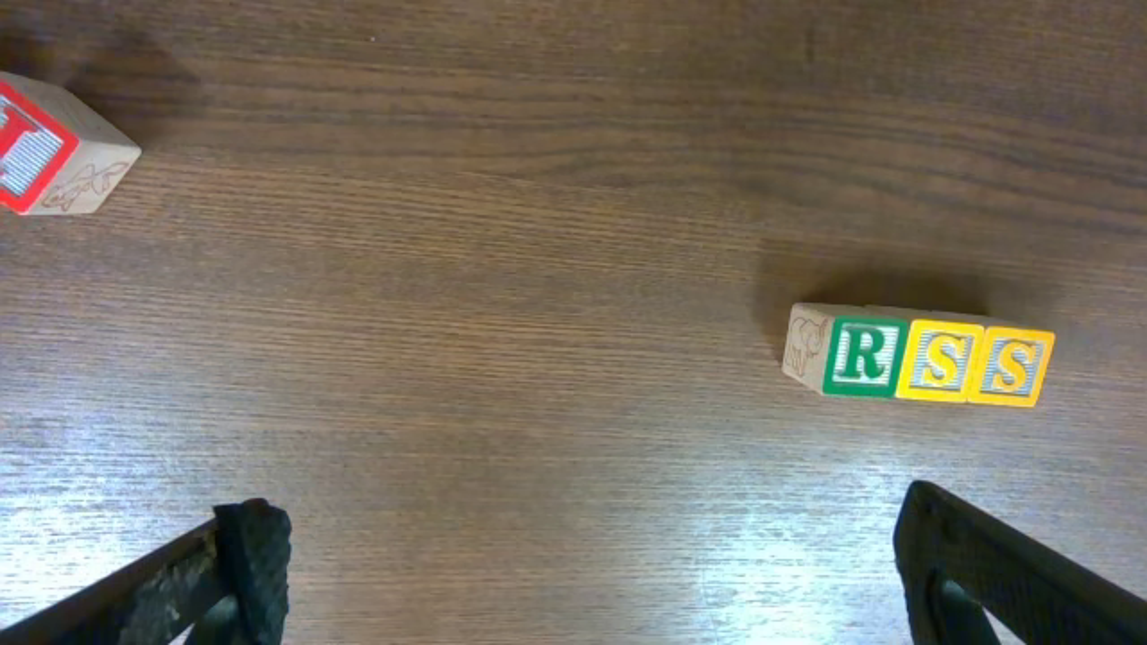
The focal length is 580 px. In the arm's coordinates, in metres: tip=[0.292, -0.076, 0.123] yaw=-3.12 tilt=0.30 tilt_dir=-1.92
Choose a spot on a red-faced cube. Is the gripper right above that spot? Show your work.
Red-faced cube: pixel (68, 158)
Where the gripper would land: (533, 350)
Error right in the image ≈ -0.136 m
Error up in the image ≈ 0.067 m
Image right, in the arm's axes = (cos(yaw), sin(yaw)) = (cos(-3.12), sin(-3.12)) = (-1.000, -0.022)
Image up, in the arm's axes = (-sin(yaw), cos(yaw)) = (0.022, -1.000)
Move = error right × image right + error up × image up = -0.136 × (-1.000, -0.022) + 0.067 × (0.022, -1.000) = (0.137, -0.064) m
Goal = tip + move = (0.292, -0.076) + (0.137, -0.064) = (0.429, -0.140) m
Length of the move = √(0.137² + (-0.064)²) = 0.151 m
Lined up (within 0.02 m)? 0.151 ≥ 0.02, so no
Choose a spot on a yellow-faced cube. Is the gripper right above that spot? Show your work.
Yellow-faced cube: pixel (938, 373)
Where the gripper would land: (533, 350)
Error right in the image ≈ 0.149 m
Error up in the image ≈ -0.004 m
Image right, in the arm's axes = (cos(yaw), sin(yaw)) = (cos(-3.12), sin(-3.12)) = (-1.000, -0.022)
Image up, in the arm's axes = (-sin(yaw), cos(yaw)) = (0.022, -1.000)
Move = error right × image right + error up × image up = 0.149 × (-1.000, -0.022) + (-0.004) × (0.022, -1.000) = (-0.149, 0.001) m
Goal = tip + move = (0.292, -0.076) + (-0.149, 0.001) = (0.143, -0.075) m
Length of the move = √((-0.149)² + 0.001²) = 0.149 m
Lined up (within 0.02 m)? 0.149 ≥ 0.02, so no
